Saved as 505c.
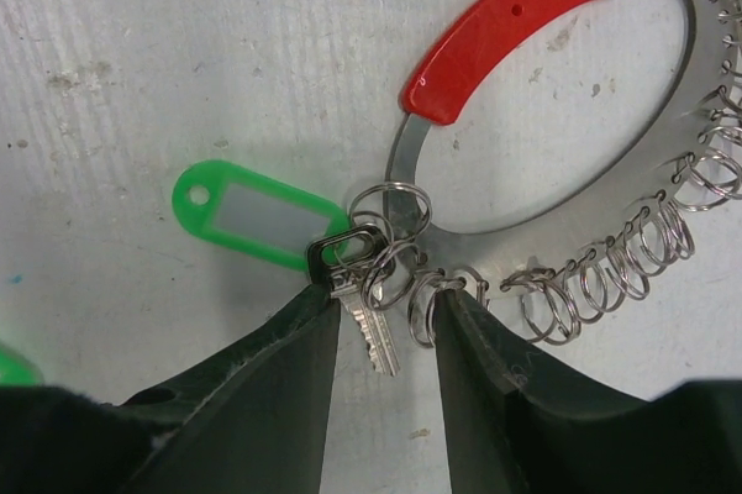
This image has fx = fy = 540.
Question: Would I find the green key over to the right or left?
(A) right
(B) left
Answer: (B) left

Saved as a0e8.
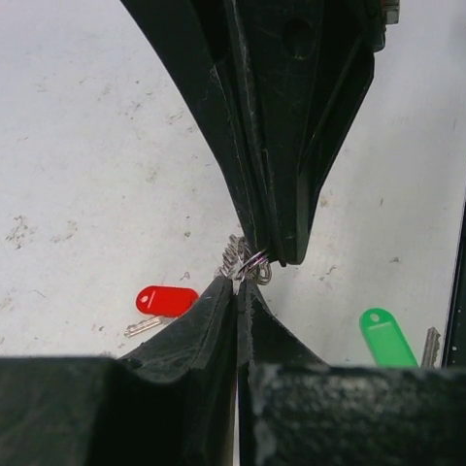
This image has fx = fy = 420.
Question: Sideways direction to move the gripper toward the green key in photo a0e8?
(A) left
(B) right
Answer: (B) right

